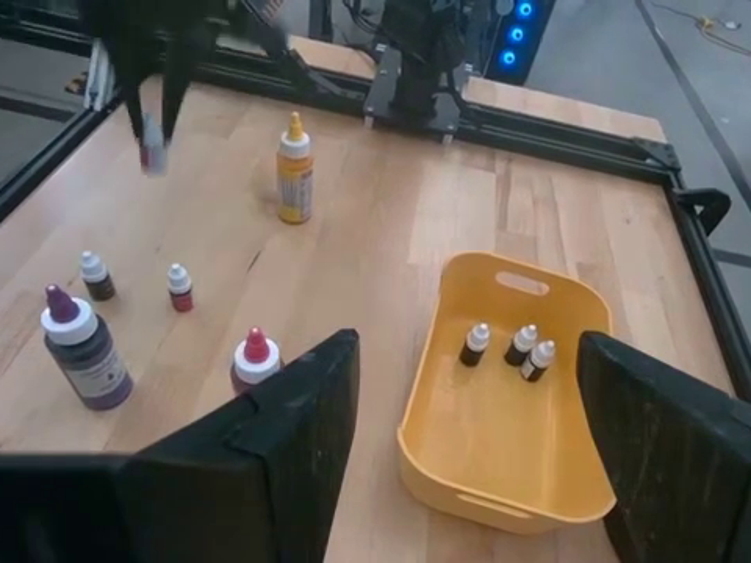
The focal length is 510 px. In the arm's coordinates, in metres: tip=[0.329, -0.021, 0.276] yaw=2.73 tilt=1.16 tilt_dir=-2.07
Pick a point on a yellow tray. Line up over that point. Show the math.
Yellow tray: pixel (501, 462)
Where the gripper would land: below the image
Offset right in the image ≈ 0.112 m
Offset up in the image ≈ 0.118 m
Image right, in the arm's axes = (cos(yaw), sin(yaw)) = (cos(2.73), sin(2.73)) = (-0.916, 0.400)
Image up, in the arm's axes = (-sin(yaw), cos(yaw)) = (-0.400, -0.916)
Move = offset right × image right + offset up × image up = 0.112 × (-0.916, 0.400) + 0.118 × (-0.400, -0.916) = (-0.150, -0.063) m
New position = tip + move = (0.329, -0.021) + (-0.150, -0.063) = (0.179, -0.084) m
Distance to move = √((-0.150)² + (-0.063)²) = 0.163 m
Lined up to begin with (within 0.02 m)? 0.163 ≥ 0.02, so no
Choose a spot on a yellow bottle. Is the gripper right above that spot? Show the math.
Yellow bottle: pixel (296, 143)
Where the gripper would land: below the image
Offset right in the image ≈ -0.090 m
Offset up in the image ≈ 0.359 m
Image right, in the arm's axes = (cos(yaw), sin(yaw)) = (cos(2.73), sin(2.73)) = (-0.916, 0.400)
Image up, in the arm's axes = (-sin(yaw), cos(yaw)) = (-0.400, -0.916)
Move = offset right × image right + offset up × image up = -0.090 × (-0.916, 0.400) + 0.359 × (-0.400, -0.916) = (-0.061, -0.365) m
New position = tip + move = (0.329, -0.021) + (-0.061, -0.365) = (0.268, -0.386) m
Distance to move = √((-0.061)² + (-0.365)²) = 0.370 m
Lined up (within 0.02 m)? 0.370 ≥ 0.02, so no
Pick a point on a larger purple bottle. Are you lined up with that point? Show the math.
Larger purple bottle: pixel (77, 333)
Where the gripper would land: below the image
Offset right in the image ≈ -0.185 m
Offset up in the image ≈ 0.131 m
Image right, in the arm's axes = (cos(yaw), sin(yaw)) = (cos(2.73), sin(2.73)) = (-0.916, 0.400)
Image up, in the arm's axes = (-sin(yaw), cos(yaw)) = (-0.400, -0.916)
Move = offset right × image right + offset up × image up = -0.185 × (-0.916, 0.400) + 0.131 × (-0.400, -0.916) = (0.117, -0.194) m
New position = tip + move = (0.329, -0.021) + (0.117, -0.194) = (0.446, -0.215) m
Distance to move = √(0.117² + (-0.194)²) = 0.227 m
Lined up (within 0.02 m)? 0.227 ≥ 0.02, so no
